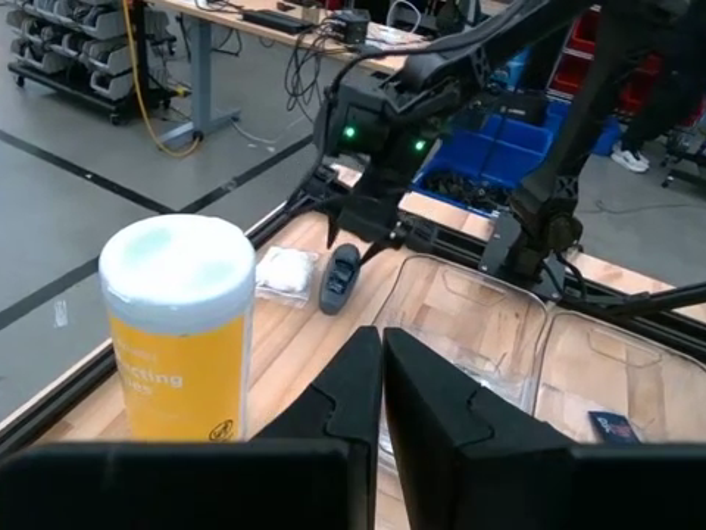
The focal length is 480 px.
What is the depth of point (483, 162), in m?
2.497
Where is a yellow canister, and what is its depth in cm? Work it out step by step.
Position in the image: (177, 259)
Opposite edges: (111, 327), (250, 327)
Span in the image = 250 - 111 = 139 px
True span ~ 9.4 cm
Depth = focal length * true span / span in the image = 480 * 9.4 / 139 = 32.5 cm
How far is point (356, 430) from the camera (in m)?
0.062
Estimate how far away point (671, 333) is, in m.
0.680
